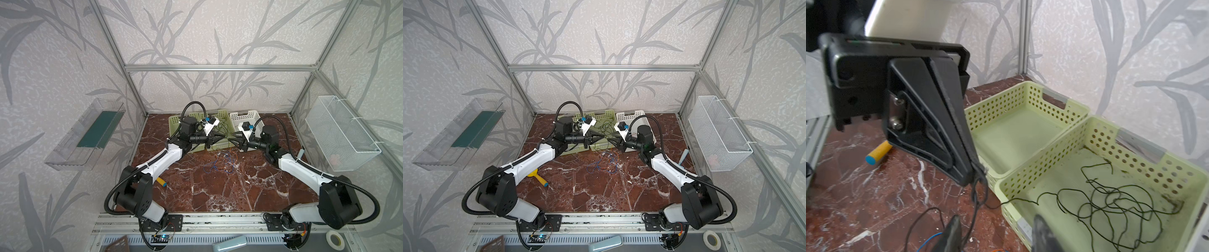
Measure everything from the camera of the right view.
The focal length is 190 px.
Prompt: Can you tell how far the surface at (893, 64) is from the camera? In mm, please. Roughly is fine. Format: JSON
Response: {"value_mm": 104}

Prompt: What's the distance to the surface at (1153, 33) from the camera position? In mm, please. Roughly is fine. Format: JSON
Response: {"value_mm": 406}

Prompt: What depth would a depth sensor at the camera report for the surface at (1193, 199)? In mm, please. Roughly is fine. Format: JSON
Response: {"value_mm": 317}

